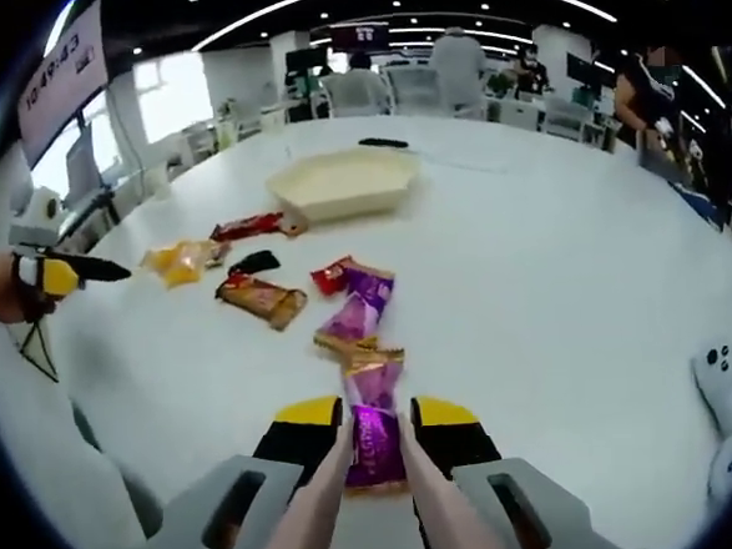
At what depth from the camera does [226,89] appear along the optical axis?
3.706 meters

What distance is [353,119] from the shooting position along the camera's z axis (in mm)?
899

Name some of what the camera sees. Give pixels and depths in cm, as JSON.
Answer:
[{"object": "purple candy", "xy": [373, 447], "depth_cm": 9.2}, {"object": "snack bar", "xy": [261, 301], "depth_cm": 19.6}, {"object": "tray", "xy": [342, 181], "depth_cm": 37.0}, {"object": "table", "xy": [560, 278], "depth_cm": 19.4}, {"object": "packet", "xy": [183, 261], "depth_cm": 25.4}]

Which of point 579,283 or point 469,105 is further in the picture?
point 469,105

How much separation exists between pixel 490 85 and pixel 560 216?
2998 mm

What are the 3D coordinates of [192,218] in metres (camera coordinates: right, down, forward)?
(-0.297, -0.094, 0.374)

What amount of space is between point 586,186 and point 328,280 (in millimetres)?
494

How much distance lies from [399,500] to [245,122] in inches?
161.77

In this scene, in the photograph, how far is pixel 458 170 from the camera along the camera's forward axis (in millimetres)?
392

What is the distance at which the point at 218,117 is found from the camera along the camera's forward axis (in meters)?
3.075

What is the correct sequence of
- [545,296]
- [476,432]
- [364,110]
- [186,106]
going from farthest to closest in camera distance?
[186,106] > [364,110] > [545,296] > [476,432]

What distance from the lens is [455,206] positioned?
0.299 meters

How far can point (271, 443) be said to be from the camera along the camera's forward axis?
0.065m

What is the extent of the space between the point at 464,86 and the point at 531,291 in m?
1.965

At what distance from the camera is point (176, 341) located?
186mm

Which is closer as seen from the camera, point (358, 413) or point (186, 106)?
point (358, 413)

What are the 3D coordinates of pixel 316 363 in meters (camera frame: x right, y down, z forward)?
(-0.033, 0.059, 0.165)

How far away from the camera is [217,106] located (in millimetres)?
3773
